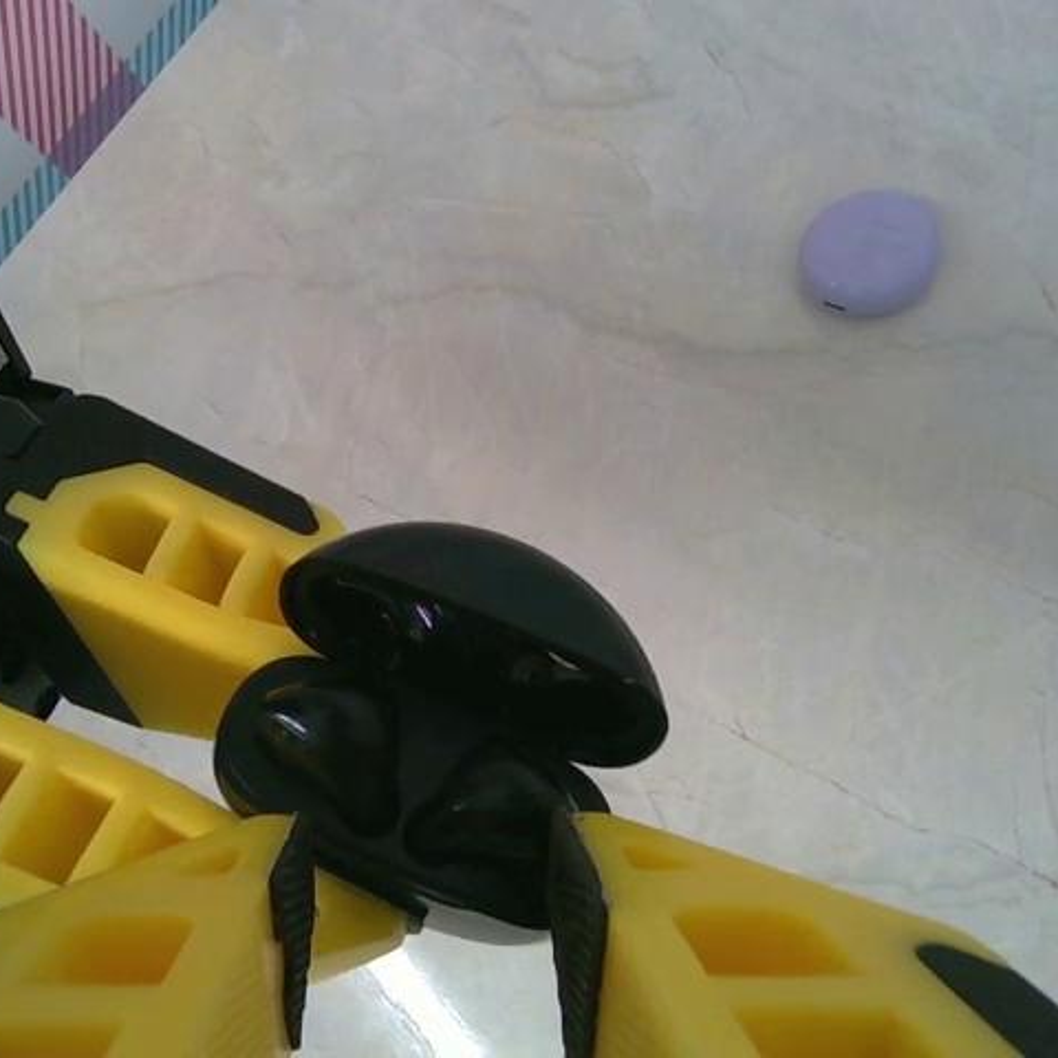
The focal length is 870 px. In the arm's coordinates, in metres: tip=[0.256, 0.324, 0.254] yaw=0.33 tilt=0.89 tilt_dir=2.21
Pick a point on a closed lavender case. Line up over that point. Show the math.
Closed lavender case: pixel (869, 250)
Spot straight below the gripper: (440, 859)
Offset right in the picture: about 0.100 m
Offset up in the picture: about 0.216 m
Picture right, in the arm's axes = (cos(yaw), sin(yaw)) = (cos(0.33), sin(0.33)) = (0.946, 0.324)
Picture up, in the arm's axes = (-sin(yaw), cos(yaw)) = (-0.324, 0.946)
Move = offset right * picture right + offset up * picture up = 0.100 * (0.946, 0.324) + 0.216 * (-0.324, 0.946) = (0.025, 0.237) m
Target = tip + move = (0.256, 0.324) + (0.025, 0.237) = (0.281, 0.561) m
Length of the move = sqrt(0.025^2 + 0.237^2) = 0.238 m
Lined up before moving (within 0.02 m)? 0.238 >= 0.02, so no
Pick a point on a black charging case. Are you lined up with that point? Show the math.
Black charging case: pixel (459, 640)
Spot straight below the gripper: (440, 859)
Offset right in the picture: about 0.005 m
Offset up in the picture: about 0.023 m
Picture right, in the arm's axes = (cos(yaw), sin(yaw)) = (cos(0.33), sin(0.33)) = (0.946, 0.324)
Picture up, in the arm's axes = (-sin(yaw), cos(yaw)) = (-0.324, 0.946)
Move = offset right * picture right + offset up * picture up = 0.005 * (0.946, 0.324) + 0.023 * (-0.324, 0.946) = (-0.003, 0.023) m
Target = tip + move = (0.256, 0.324) + (-0.003, 0.023) = (0.253, 0.347) m
Length of the move = sqrt((-0.003)^2 + 0.023^2) = 0.023 m
Lined up (within 0.02 m)? 0.023 >= 0.02, so no
